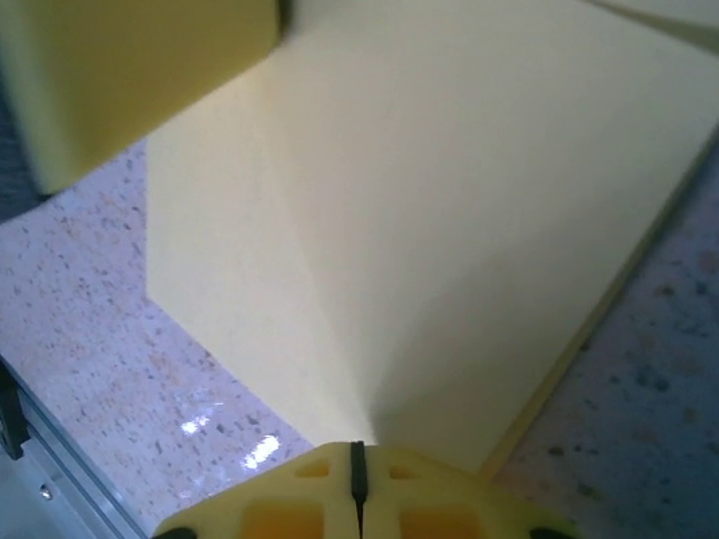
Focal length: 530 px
* **the point at <415, 96> z distance from camera:** 6.9 centimetres
* **the point at <127, 343> depth:** 16.0 centimetres
* **the point at <45, 39> depth from viewpoint:** 5.1 centimetres
* **the point at <307, 273> to the point at <45, 39> straight line:** 5.5 centimetres
* **the point at <86, 249> z-depth:** 15.5 centimetres
* **depth reading for the point at <105, 192>:** 13.5 centimetres
* **the point at <610, 200> range from camera:** 5.9 centimetres
* **the point at <307, 273> z distance from camera:** 9.5 centimetres
